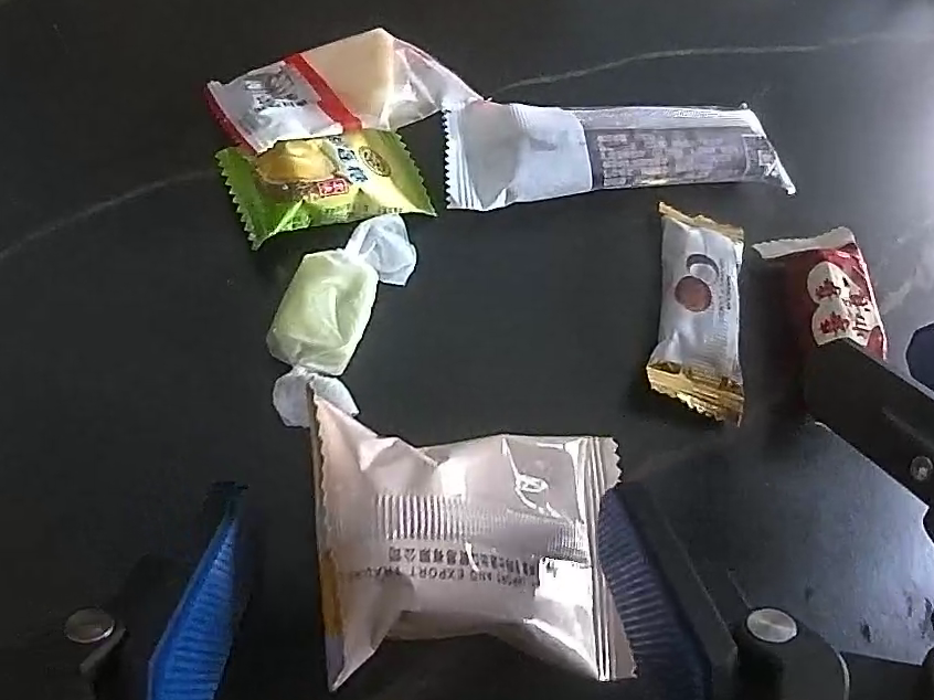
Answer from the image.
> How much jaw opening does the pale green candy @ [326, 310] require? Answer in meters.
Approximately 0.018 meters.
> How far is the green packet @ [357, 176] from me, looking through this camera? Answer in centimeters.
The green packet @ [357, 176] sits about 14.9 centimeters away.
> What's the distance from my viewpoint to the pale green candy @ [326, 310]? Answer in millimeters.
It's roughly 135 millimeters from the lens.
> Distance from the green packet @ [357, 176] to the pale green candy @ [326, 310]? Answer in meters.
0.034 meters
